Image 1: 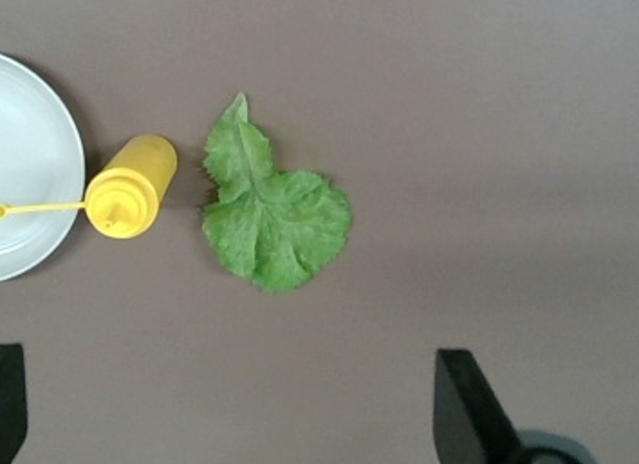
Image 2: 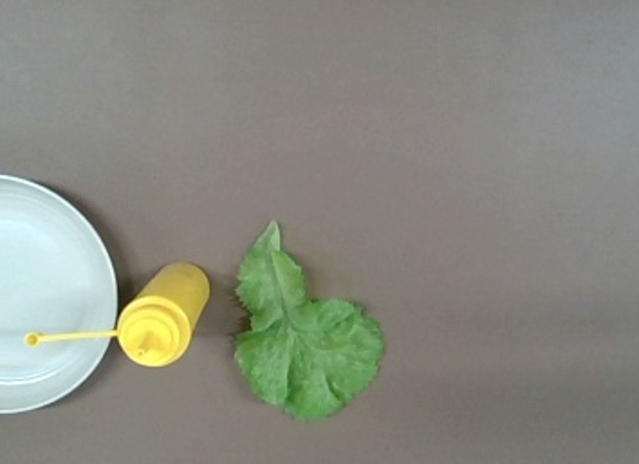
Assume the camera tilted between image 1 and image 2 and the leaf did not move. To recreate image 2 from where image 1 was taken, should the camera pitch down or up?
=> up
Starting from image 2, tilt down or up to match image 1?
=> down
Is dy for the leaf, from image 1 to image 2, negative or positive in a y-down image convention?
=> positive
